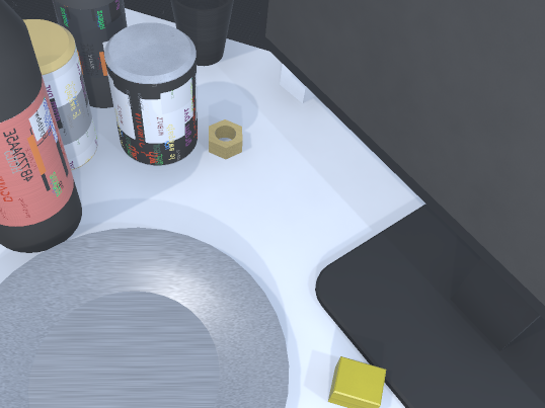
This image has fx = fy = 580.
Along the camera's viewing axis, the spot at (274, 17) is 0.489 m out.
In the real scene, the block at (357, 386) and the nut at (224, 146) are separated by 0.251 m, point to point.
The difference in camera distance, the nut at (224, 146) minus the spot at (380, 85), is 0.128 m.
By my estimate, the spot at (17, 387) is 0.408 m from the camera.
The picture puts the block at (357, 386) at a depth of 0.412 m.
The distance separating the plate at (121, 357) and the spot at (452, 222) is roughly 0.264 m.
